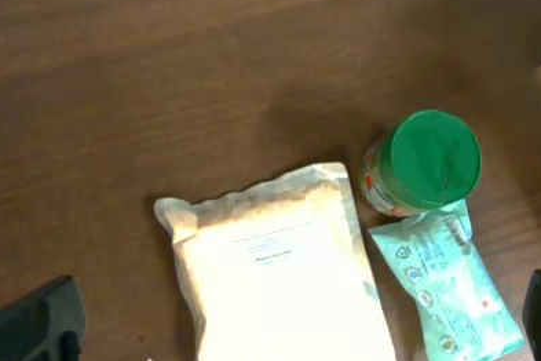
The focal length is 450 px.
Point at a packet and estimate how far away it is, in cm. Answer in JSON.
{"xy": [273, 265], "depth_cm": 32.5}
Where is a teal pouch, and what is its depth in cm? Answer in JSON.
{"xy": [472, 334], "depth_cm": 32.1}
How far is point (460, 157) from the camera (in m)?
0.304
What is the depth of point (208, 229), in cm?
32.2
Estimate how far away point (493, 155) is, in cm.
40.0
